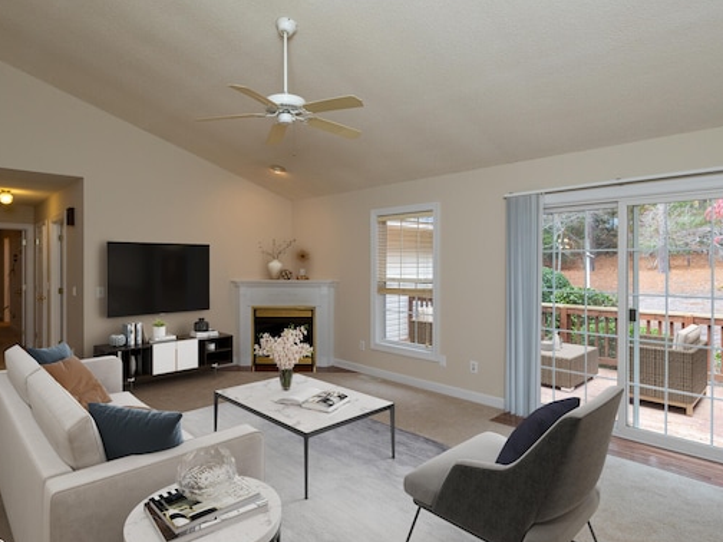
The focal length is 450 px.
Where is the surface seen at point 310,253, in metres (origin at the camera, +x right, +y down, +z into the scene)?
(-0.77, -0.27, 6.72)

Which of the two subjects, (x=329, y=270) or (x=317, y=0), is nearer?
(x=317, y=0)

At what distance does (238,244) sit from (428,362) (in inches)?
121

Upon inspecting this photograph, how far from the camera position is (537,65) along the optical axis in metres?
3.07

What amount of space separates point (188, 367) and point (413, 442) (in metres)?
3.09

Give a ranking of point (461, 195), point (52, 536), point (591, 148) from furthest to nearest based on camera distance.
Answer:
point (461, 195) → point (591, 148) → point (52, 536)

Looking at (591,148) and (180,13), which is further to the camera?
(591,148)

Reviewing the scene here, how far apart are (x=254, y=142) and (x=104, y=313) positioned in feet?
8.85

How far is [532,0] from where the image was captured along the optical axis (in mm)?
2577

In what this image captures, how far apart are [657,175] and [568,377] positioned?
188 centimetres

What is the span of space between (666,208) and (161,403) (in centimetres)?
488

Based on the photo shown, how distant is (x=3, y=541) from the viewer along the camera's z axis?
2.25m

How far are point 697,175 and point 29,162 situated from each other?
610cm

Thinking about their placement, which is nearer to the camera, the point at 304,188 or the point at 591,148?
the point at 591,148

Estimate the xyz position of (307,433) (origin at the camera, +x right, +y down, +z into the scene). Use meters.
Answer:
(-0.33, 0.99, 2.75)

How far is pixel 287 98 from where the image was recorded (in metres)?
2.53

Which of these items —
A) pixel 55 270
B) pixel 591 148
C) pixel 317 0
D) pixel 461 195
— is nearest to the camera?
pixel 317 0

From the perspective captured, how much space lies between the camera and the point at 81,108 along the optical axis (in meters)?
4.93

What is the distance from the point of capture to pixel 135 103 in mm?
4756

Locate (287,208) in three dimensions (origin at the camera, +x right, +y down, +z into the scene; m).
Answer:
(-1.15, -0.97, 6.93)

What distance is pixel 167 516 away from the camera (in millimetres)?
1537

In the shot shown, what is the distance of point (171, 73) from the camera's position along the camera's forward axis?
400cm

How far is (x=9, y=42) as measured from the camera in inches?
157
